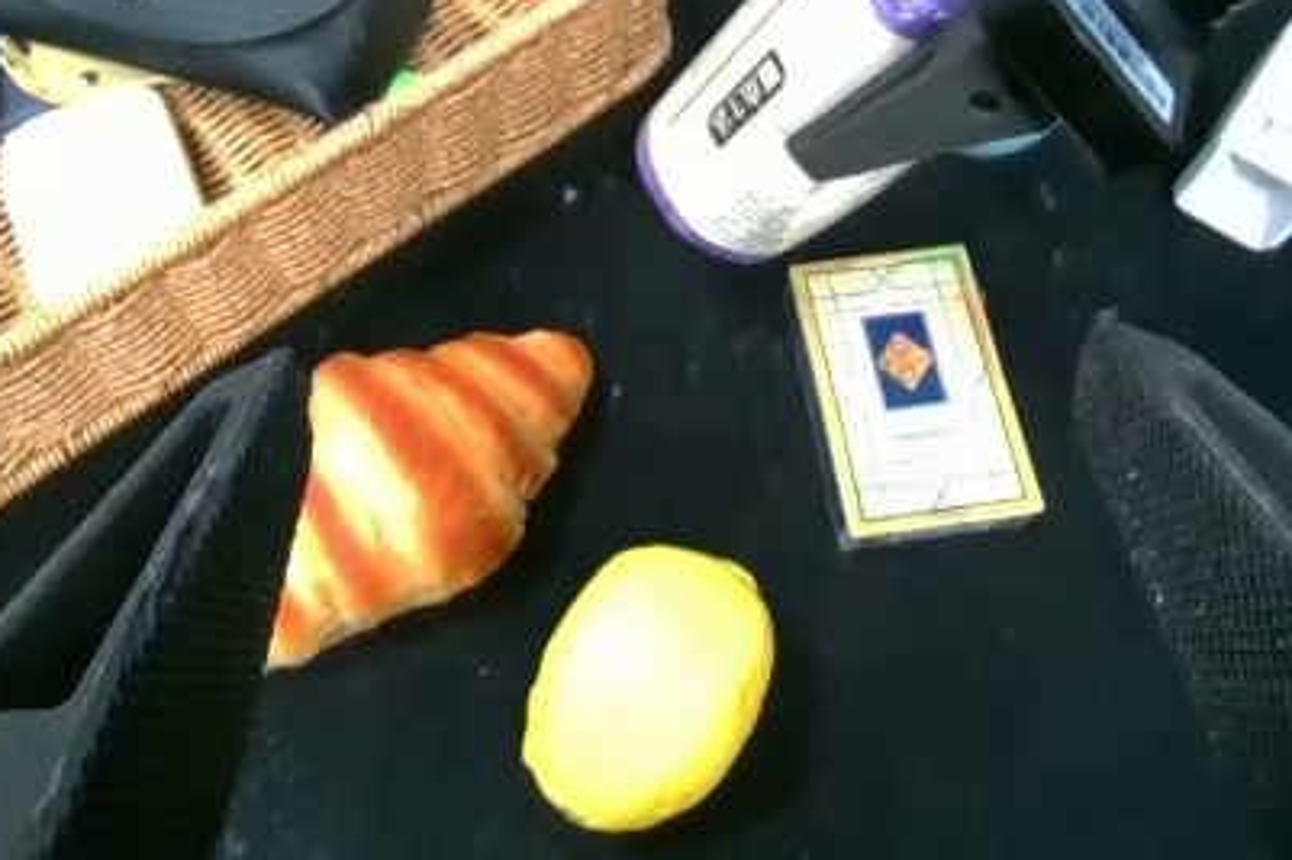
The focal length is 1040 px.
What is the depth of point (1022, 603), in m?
0.325
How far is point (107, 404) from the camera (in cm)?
34.0
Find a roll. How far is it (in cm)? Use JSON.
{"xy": [839, 40], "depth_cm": 25.4}
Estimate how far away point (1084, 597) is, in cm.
32.6
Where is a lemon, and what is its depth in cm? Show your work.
Position in the image: (646, 684)
Edge pixels: (580, 827), (714, 559)
Span in pixels = sqrt((714 - 580)^2 + (827 - 559)^2) = 300 px
Actual span ≈ 7.8 cm
Depth = focal length * actual span / span in pixels = 1040 * 7.8 / 300 = 27.0 cm
